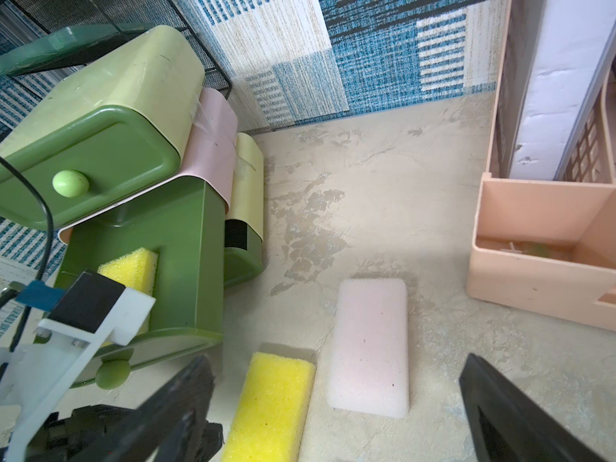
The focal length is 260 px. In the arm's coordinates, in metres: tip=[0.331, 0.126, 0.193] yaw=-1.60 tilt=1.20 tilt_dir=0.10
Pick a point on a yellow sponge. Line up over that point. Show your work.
Yellow sponge: pixel (266, 429)
Going straight down, the gripper lands at: (401, 431)
Offset right in the image ≈ -0.120 m
Offset up in the image ≈ 0.002 m
Image right, in the arm's axes = (cos(yaw), sin(yaw)) = (cos(-1.60), sin(-1.60)) = (-0.029, -1.000)
Image up, in the arm's axes = (-sin(yaw), cos(yaw)) = (1.000, -0.029)
Move = offset right · image right + offset up · image up = -0.120 · (-0.029, -1.000) + 0.002 · (1.000, -0.029) = (0.005, 0.120) m
Target = tip + move = (0.331, 0.126) + (0.005, 0.120) = (0.336, 0.246) m
Length of the move = √(0.005² + 0.120²) = 0.120 m
Lined up before the move (within 0.02 m)? 0.120 ≥ 0.02, so no
